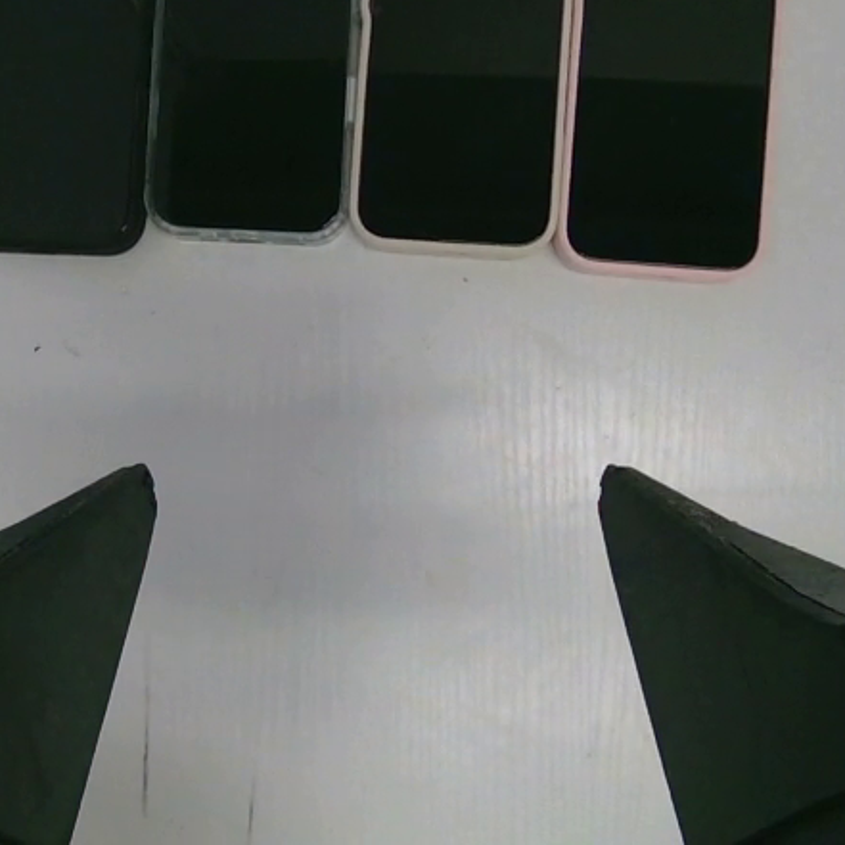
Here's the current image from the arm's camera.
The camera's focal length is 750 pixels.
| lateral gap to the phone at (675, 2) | 0.108 m to the right |
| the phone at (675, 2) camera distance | 0.273 m |
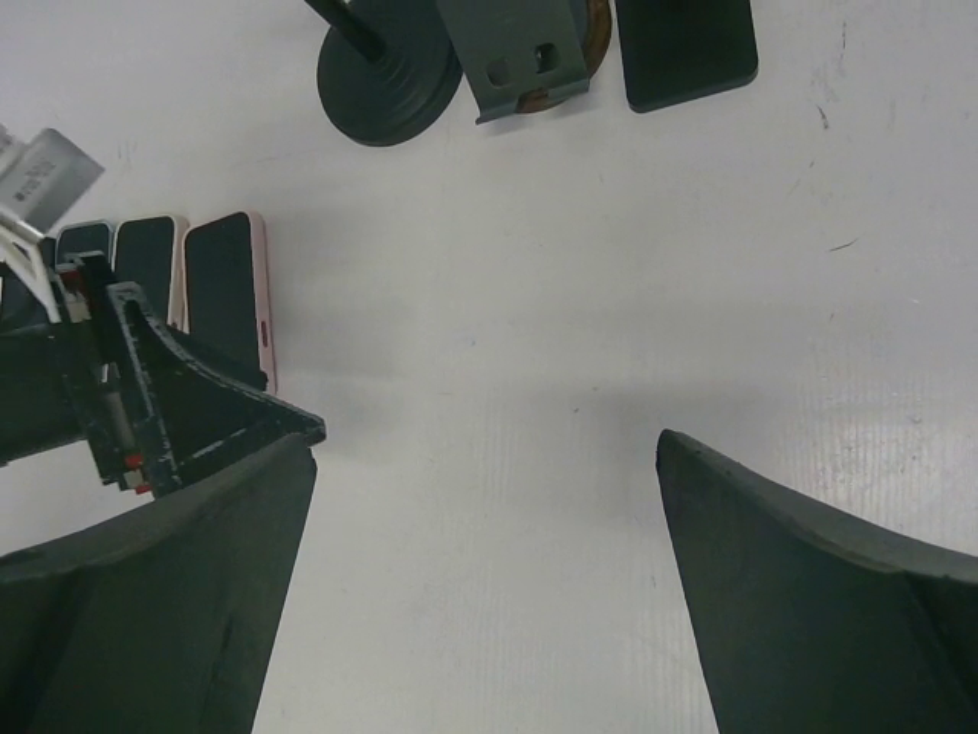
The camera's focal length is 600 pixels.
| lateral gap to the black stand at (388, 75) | 0.066 m to the left |
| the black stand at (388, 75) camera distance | 0.389 m |
